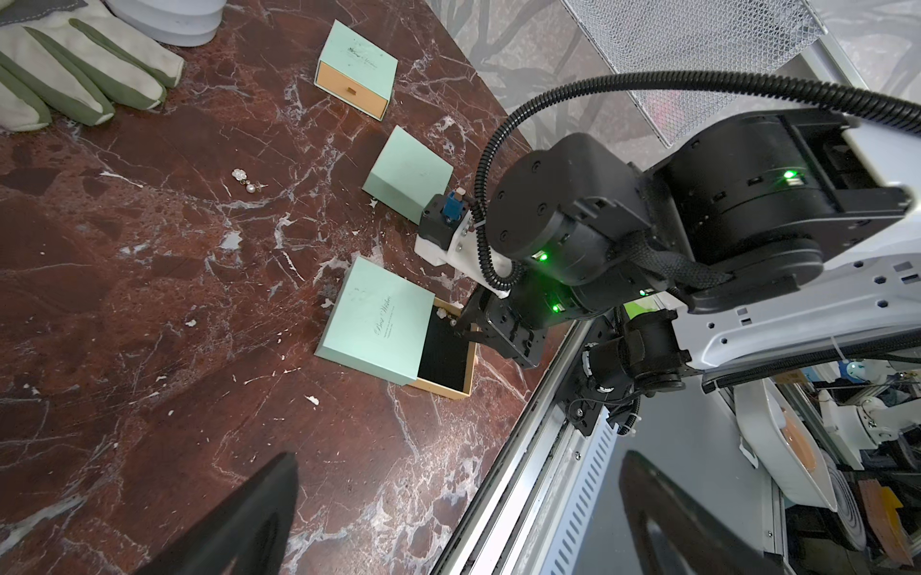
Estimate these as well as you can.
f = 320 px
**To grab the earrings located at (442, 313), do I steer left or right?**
left

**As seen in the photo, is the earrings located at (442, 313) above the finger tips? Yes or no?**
Yes

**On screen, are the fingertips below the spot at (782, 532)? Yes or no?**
No

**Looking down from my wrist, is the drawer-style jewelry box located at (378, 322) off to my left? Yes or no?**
Yes

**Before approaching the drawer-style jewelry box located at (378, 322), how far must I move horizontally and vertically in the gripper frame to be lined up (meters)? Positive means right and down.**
-0.077, 0.082

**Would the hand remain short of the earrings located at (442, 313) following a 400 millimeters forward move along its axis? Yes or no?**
No

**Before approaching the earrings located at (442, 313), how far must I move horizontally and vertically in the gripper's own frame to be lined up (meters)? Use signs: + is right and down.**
-0.018, 0.105

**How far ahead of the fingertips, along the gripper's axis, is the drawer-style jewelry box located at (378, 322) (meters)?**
0.201

